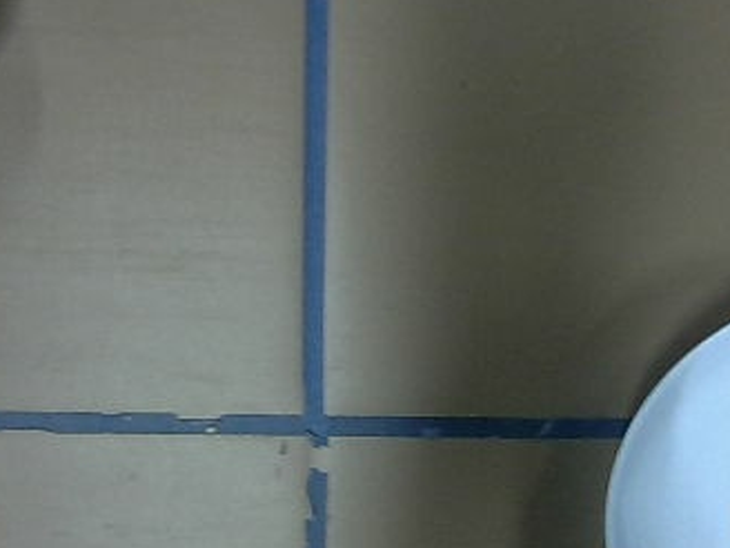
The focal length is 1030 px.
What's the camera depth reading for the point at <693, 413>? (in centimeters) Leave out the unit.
47.0
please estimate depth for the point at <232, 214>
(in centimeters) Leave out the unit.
45.1
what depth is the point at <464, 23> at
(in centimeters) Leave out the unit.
43.5
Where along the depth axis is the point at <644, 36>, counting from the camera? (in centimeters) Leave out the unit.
43.7
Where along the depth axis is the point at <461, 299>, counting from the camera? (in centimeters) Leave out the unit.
46.0
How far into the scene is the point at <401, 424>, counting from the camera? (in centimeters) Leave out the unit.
47.2
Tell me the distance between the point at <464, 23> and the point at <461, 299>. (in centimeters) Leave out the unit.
11.9
